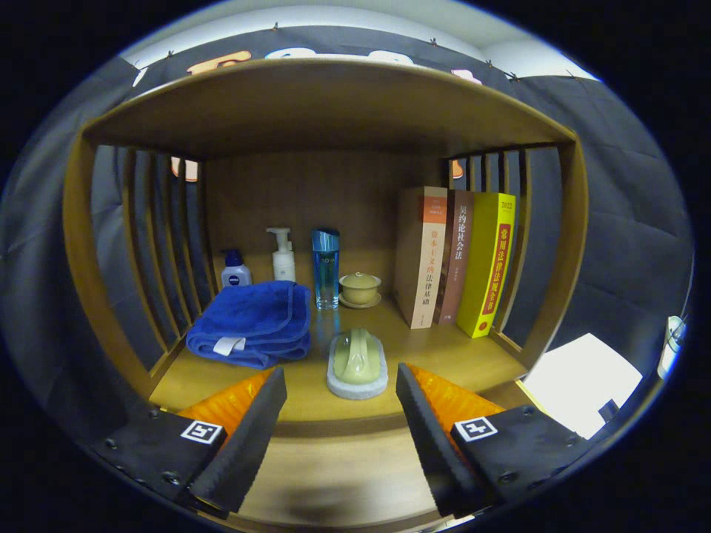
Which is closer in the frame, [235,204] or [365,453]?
[365,453]

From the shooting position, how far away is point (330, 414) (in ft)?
0.76

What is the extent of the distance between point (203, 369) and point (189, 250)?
0.834ft

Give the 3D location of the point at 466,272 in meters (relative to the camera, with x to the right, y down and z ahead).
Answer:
(0.203, 0.010, 0.408)

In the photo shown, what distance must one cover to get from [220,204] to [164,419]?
521mm

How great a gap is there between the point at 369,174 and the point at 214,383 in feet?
1.76

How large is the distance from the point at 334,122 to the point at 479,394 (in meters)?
0.49

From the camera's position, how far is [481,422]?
64 mm

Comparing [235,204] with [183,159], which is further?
[235,204]

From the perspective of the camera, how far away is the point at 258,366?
29.9 cm

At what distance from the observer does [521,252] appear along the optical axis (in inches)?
12.44

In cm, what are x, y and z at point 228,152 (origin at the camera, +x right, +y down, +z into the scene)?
(-25.3, -27.2, 39.3)

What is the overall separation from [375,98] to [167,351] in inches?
19.44

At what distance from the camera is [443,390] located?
0.350 feet

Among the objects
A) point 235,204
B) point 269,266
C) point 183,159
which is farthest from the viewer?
point 269,266

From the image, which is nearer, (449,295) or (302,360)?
(302,360)

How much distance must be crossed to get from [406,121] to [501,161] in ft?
0.61

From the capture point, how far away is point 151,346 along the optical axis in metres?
0.27

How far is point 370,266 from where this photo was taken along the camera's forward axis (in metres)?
0.57

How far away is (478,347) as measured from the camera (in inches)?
14.01

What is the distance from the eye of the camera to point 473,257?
0.39 meters

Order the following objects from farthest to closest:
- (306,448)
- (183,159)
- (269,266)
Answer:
(269,266)
(183,159)
(306,448)

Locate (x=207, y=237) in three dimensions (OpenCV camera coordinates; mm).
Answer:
(-329, -79, 466)
